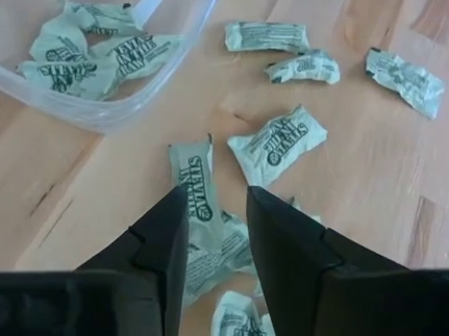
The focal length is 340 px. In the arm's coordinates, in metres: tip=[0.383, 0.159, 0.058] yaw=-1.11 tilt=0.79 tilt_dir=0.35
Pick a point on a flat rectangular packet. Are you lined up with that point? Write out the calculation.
Flat rectangular packet: at (194, 174)
Spot straight below the gripper: (200, 236)
Gap right in the image ≈ -0.004 m
Gap up in the image ≈ 0.030 m
Image right, in the arm's axes = (cos(yaw), sin(yaw)) = (cos(-1.11), sin(-1.11)) = (0.445, -0.896)
Image up, in the arm's axes = (-sin(yaw), cos(yaw)) = (0.896, 0.445)
Move = gap right · image right + gap up · image up = -0.004 · (0.445, -0.896) + 0.030 · (0.896, 0.445) = (0.025, 0.017) m
Target = tip + move = (0.383, 0.159) + (0.025, 0.017) = (0.408, 0.176) m
Length of the move = √(0.025² + 0.017²) = 0.030 m
Lined up (within 0.02 m)? 0.030 ≥ 0.02, so no
